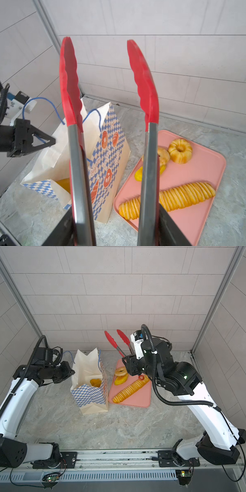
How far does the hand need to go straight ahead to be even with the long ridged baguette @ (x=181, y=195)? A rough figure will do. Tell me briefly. Roughly 255 mm ahead of the tips.
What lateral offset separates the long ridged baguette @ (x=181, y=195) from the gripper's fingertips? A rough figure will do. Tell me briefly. Just about 209 mm right.
